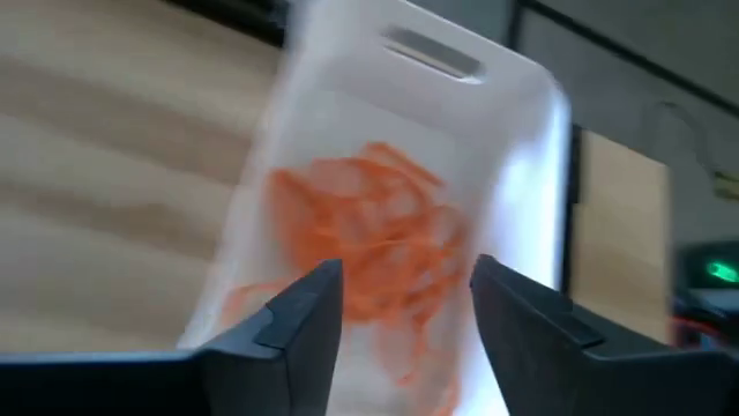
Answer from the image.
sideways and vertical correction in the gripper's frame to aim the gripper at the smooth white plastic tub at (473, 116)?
Go 4.9cm to the right and 2.8cm up.
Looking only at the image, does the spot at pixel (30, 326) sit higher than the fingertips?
Nope.
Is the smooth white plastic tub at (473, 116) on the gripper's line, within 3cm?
Nope.
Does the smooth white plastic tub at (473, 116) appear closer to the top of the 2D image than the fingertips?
Yep.
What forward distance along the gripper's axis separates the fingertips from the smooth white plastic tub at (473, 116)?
Something like 14.0cm.
